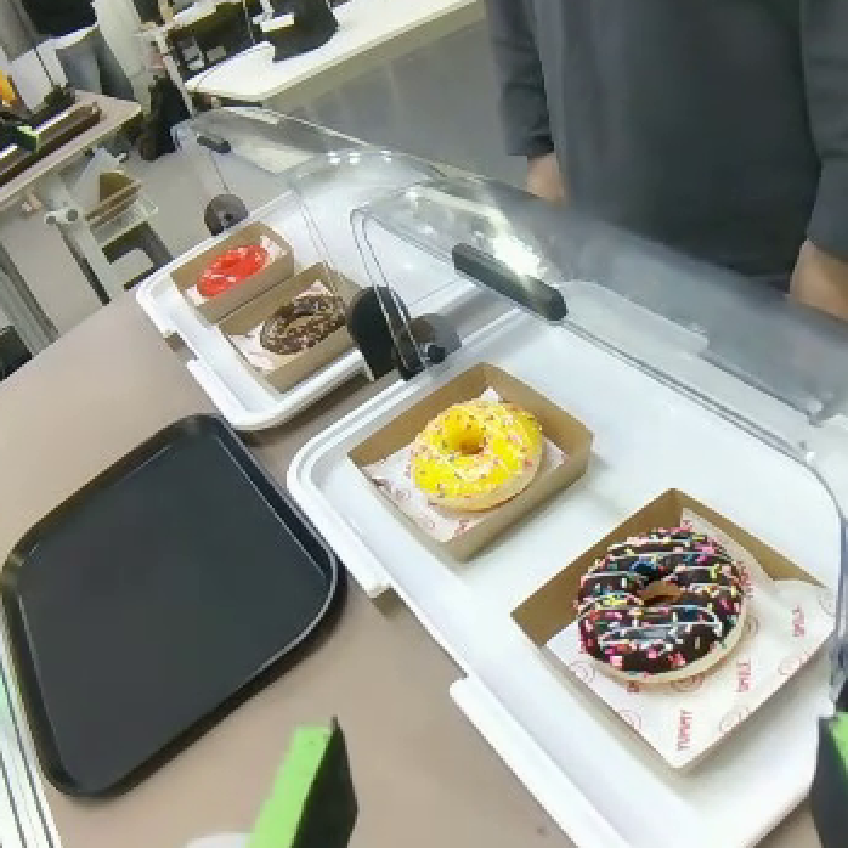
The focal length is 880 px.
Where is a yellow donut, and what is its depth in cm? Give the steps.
Location: (479, 450)
Edge pixels: (414, 456), (540, 456)
Apparent size = 540 − 414 = 126 px
Physical size ≈ 8.9 cm
Distance from the camera = focal length × physical size / apparent size = 880 × 8.9 / 126 = 62.2 cm
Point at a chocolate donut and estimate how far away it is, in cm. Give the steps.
Location: (662, 601)
Edge pixels: (577, 617), (745, 593)
Apparent size = √((745 − 577)² + (617 − 593)²) = 170 px
Physical size ≈ 9.1 cm
Distance from the camera = focal length × physical size / apparent size = 880 × 9.1 / 170 = 47.1 cm
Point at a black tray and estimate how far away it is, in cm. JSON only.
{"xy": [176, 581], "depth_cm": 63.6}
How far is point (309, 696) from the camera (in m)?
0.523
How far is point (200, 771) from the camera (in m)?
0.503
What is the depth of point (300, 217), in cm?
103.8
